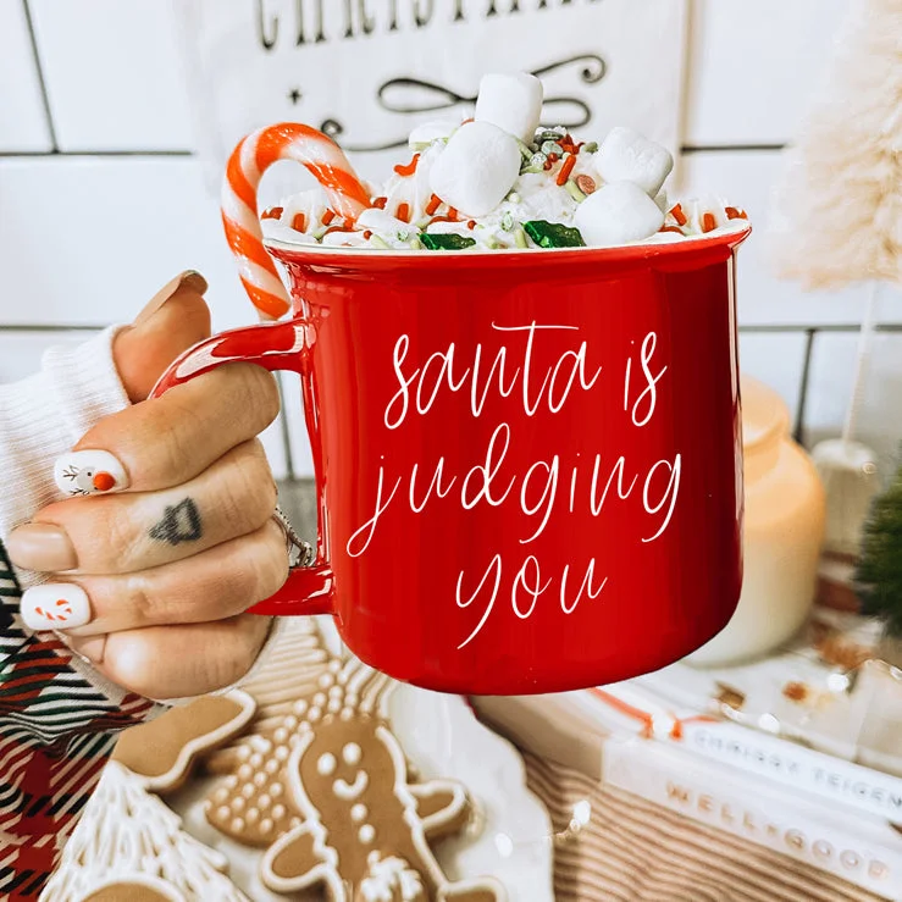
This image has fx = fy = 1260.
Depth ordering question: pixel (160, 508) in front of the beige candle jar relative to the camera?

yes

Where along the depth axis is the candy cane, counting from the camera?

0.296m

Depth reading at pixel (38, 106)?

0.406m

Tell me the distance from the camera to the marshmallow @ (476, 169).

0.252m

